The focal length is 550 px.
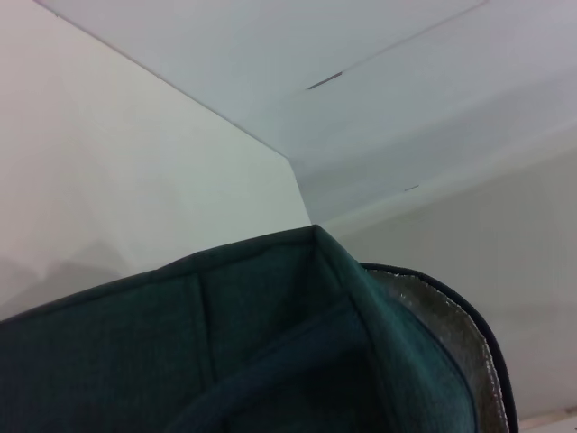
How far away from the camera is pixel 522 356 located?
1.48 m

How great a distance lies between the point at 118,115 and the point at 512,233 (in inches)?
50.56

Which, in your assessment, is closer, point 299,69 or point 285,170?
point 299,69

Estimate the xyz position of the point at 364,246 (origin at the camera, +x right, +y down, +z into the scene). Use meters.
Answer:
(0.238, 0.080, 1.599)

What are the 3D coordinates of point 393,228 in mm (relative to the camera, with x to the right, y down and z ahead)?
(316, 27, 1572)

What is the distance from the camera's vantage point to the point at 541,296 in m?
1.46

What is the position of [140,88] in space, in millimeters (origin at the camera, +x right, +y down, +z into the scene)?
(-127, -116, 492)

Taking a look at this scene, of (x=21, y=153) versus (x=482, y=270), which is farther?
(x=482, y=270)

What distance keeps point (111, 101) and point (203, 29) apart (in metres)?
0.11

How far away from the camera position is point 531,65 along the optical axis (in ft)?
2.51

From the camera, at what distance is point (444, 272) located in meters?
1.53

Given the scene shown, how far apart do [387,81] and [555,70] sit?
0.30 metres

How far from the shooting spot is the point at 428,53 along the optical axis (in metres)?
0.65

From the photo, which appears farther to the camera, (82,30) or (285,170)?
(285,170)

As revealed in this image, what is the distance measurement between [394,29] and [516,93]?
378 millimetres

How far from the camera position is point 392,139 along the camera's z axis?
917 millimetres

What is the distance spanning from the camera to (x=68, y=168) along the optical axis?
35.6 cm

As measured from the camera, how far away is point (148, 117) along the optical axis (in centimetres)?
48.4

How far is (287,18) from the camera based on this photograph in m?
0.50

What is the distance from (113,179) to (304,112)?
1.189 ft

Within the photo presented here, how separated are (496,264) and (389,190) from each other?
44.6cm

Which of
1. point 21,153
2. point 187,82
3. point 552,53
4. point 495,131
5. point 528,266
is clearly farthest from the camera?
point 528,266

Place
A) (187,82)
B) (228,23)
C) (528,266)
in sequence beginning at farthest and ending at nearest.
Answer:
(528,266) > (187,82) > (228,23)
